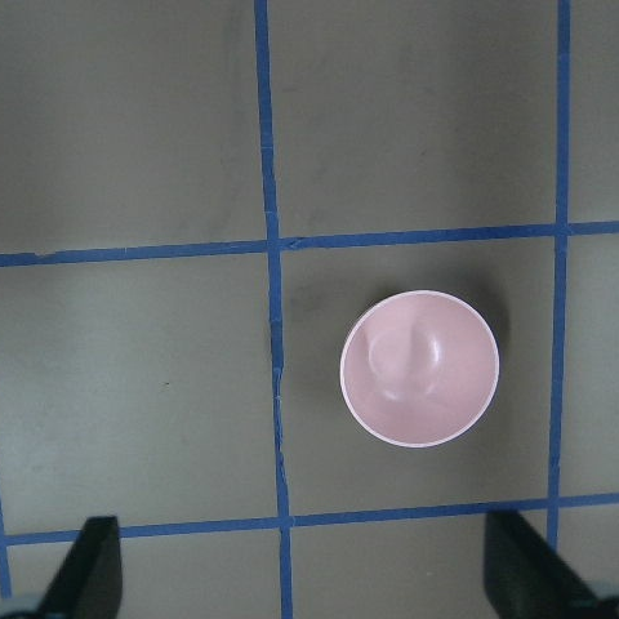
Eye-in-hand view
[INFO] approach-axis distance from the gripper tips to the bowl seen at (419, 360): 13.1 inches
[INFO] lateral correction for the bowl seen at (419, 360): Right
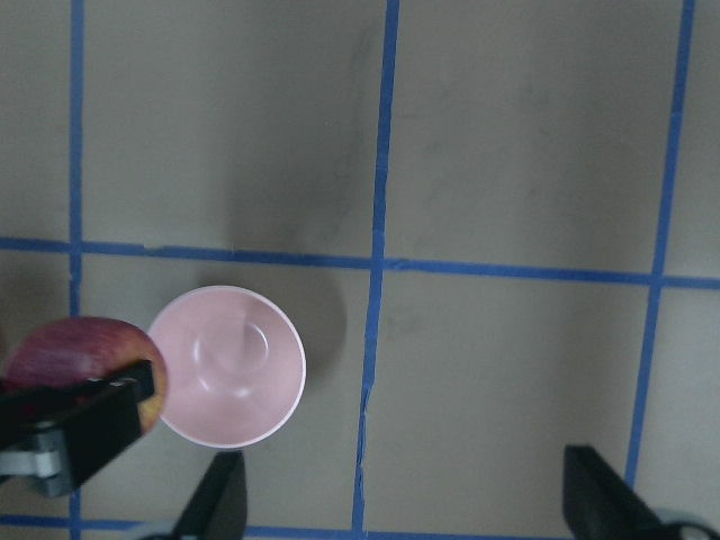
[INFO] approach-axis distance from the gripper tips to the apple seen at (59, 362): 5.0 inches
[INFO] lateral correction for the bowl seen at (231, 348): Left
